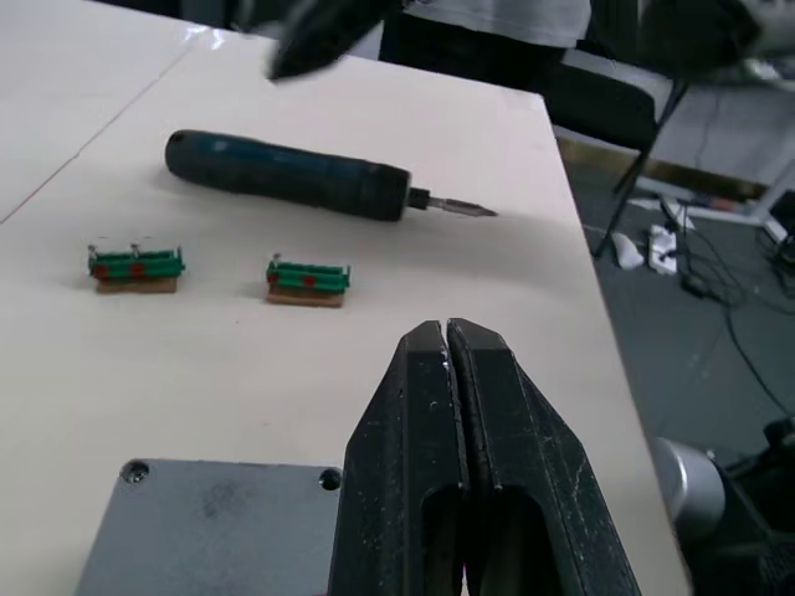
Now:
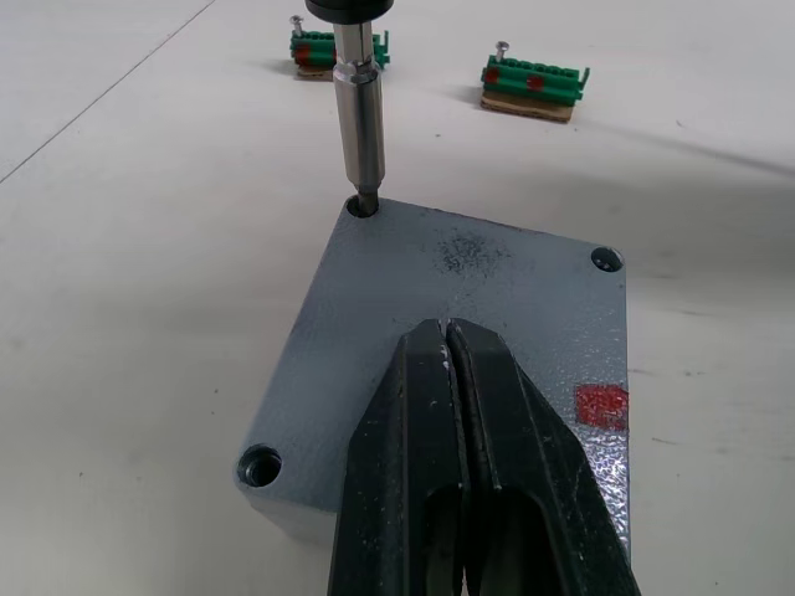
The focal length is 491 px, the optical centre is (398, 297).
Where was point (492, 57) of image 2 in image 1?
[271, 263]
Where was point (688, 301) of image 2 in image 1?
hidden
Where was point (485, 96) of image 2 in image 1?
[270, 293]
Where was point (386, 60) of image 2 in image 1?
[183, 268]
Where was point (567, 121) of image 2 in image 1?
[339, 306]
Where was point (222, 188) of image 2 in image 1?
[18, 423]
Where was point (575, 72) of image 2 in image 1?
[340, 269]
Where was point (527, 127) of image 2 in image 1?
[307, 316]
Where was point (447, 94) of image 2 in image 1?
[239, 293]
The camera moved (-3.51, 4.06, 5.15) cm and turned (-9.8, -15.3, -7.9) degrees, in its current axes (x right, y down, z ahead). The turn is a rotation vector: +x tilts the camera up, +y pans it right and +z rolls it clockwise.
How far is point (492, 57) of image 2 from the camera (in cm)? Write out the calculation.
Same point in image 1: (271, 263)
Lens distortion: small
Corrected for the turn = (271, 263) rotated by (9.8, 15.3, 7.9) degrees = (415, 171)
Shift in y = 171 − 57 = 114 px
Pixels from centre = 171 − 297 = -126 px
Depth = (focal length × move down − pixels from centre × move ahead) / shift = (491 × 4.06 − (-126) × 5.15) / 114 = (1993.46 − (-648.9)) / 114 = 2642.36 / 114 = 23.2 cm
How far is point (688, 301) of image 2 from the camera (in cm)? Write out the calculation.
Same point in image 1: hidden, so can't triangulate
Estimated depth ≈ 17.6 cm
